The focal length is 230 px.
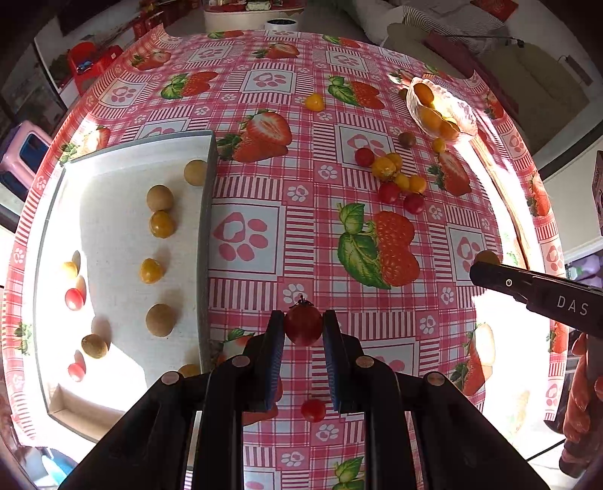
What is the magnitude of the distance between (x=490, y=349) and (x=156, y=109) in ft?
1.741

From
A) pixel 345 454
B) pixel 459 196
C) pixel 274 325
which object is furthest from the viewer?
pixel 459 196

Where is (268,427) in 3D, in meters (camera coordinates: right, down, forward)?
(-0.029, 0.140, 0.152)

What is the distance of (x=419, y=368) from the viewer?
0.182m

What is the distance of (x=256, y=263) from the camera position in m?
0.190

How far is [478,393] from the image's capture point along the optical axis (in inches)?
7.06

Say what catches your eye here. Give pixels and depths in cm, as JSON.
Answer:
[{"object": "red cherry tomato", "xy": [303, 325], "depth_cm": 11.3}, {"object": "small red tomato", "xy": [313, 410], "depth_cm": 15.0}, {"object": "white tray", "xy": [113, 166], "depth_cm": 18.4}]

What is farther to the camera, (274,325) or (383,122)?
(383,122)

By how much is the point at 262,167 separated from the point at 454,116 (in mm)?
341

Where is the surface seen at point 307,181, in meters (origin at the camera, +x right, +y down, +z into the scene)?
(0.003, -0.074, 0.218)

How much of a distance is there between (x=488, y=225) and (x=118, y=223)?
0.445 metres

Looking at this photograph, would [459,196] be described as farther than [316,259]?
Yes

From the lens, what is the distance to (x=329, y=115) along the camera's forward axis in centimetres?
25.3

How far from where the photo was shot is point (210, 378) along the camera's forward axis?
64 mm

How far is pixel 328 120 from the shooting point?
0.249m

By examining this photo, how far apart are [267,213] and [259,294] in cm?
7.2

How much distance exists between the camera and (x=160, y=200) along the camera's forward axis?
0.552 ft

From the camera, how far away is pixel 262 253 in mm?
193
